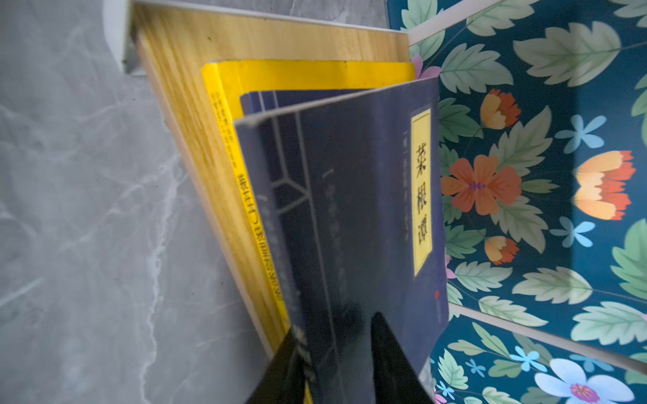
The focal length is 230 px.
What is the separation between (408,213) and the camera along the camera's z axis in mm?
123

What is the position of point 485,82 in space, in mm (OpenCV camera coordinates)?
(154, -111, 240)

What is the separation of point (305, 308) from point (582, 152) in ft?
0.940

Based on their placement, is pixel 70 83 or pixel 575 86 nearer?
pixel 70 83

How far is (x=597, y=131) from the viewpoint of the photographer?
202mm

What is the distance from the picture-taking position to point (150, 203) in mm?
106

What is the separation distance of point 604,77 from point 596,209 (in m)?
0.113

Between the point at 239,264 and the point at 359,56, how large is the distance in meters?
0.140

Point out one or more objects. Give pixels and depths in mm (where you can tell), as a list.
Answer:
- yellow book [315, 75]: 107 mm
- navy book [367, 209]

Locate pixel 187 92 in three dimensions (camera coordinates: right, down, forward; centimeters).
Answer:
(-5.5, -3.5, 8.3)

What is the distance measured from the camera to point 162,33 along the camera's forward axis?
3.04 inches

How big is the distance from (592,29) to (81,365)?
378 mm

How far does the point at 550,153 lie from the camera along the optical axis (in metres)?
0.226

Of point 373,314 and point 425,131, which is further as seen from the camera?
point 425,131

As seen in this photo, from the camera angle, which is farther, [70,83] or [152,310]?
[152,310]

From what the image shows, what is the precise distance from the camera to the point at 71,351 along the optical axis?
0.091m

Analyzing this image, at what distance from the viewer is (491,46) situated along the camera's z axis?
0.228 m

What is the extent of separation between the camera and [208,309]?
126mm
